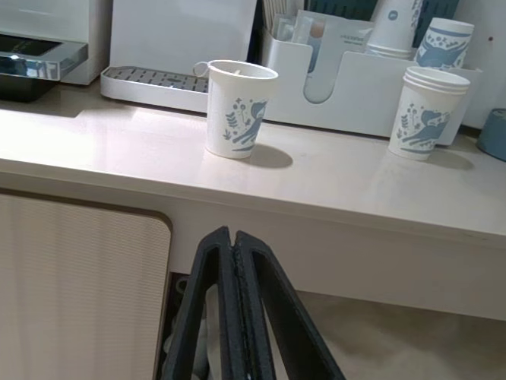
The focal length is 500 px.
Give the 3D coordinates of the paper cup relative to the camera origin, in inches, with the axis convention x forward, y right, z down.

(19.2, 1.9, -7.1)

